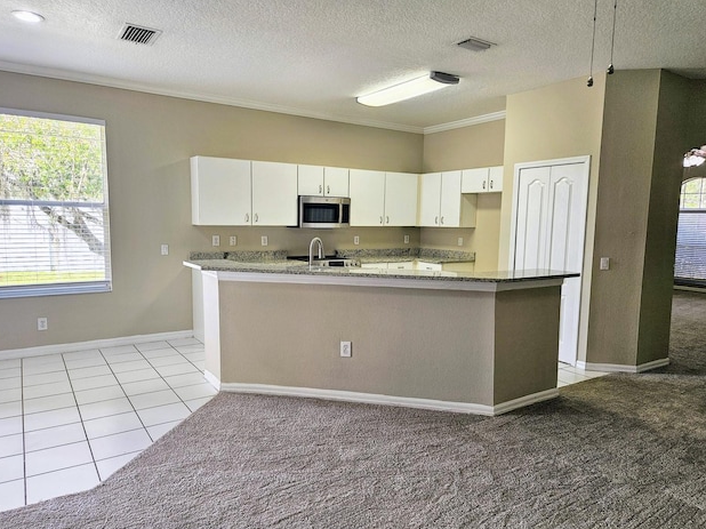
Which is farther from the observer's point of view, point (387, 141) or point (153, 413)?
point (387, 141)

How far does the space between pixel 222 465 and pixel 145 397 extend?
1.32m

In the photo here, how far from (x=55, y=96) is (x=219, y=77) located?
5.18ft

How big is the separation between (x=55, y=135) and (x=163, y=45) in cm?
168

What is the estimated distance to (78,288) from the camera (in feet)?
15.3

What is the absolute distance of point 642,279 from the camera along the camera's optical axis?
167 inches

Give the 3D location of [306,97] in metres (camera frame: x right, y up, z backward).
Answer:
(-0.52, 1.86, -5.16)

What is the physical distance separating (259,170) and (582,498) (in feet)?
14.1

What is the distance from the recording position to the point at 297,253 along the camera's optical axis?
236 inches

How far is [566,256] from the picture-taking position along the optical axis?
4496 millimetres

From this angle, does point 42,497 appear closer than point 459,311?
Yes

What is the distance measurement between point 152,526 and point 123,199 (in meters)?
3.65

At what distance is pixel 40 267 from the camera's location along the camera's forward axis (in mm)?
4481

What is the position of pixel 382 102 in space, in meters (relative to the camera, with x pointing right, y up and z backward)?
(0.32, 1.76, -5.02)

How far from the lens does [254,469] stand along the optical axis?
250 centimetres

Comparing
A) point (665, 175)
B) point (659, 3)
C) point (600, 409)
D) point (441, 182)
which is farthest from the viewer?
point (441, 182)

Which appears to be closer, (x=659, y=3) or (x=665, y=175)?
(x=659, y=3)

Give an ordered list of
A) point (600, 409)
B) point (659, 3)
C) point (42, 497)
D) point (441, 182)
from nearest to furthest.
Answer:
point (42, 497) → point (659, 3) → point (600, 409) → point (441, 182)

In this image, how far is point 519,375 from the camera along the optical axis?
339cm

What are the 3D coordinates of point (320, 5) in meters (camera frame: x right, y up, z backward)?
(-0.20, 1.62, -2.89)

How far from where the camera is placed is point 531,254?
4.81 meters

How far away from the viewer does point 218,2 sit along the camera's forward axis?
2.87 metres

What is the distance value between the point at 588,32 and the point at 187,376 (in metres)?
4.11
